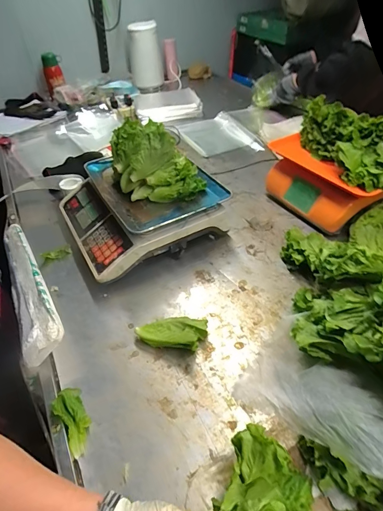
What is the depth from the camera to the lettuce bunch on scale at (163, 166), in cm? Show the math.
Edge pixels: (115, 181), (205, 181)
True size across the line of sight ≈ 18.7 cm
Apparent size = 205 - 115 = 90 px
Focal length ≈ 320 px
Depth = focal length * true size / apparent size = 320 * 18.7 / 90 = 66.5 cm
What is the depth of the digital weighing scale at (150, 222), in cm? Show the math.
Edge pixels: (61, 214), (229, 214)
True size across the line of sight ≈ 40.0 cm
Apparent size = 229 - 61 = 168 px
Depth = focal length * true size / apparent size = 320 * 40.0 / 168 = 76.2 cm
